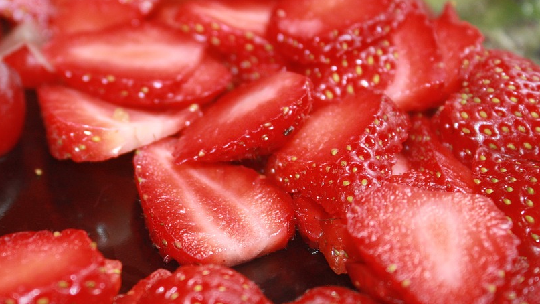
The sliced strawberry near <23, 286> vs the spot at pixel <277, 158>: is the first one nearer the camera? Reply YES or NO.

YES

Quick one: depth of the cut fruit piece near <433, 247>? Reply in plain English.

The estimated depth of the cut fruit piece near <433, 247> from the camera is 17.5 cm.

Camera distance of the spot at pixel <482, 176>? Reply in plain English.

In camera coordinates, the spot at pixel <482, 176> has a depth of 19.2 cm.

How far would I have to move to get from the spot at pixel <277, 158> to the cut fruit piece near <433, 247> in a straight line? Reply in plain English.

From the spot at pixel <277, 158> to the cut fruit piece near <433, 247> it is 3.5 cm.

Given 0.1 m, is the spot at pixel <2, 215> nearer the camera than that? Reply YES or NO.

NO

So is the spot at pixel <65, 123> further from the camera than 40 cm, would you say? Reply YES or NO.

NO

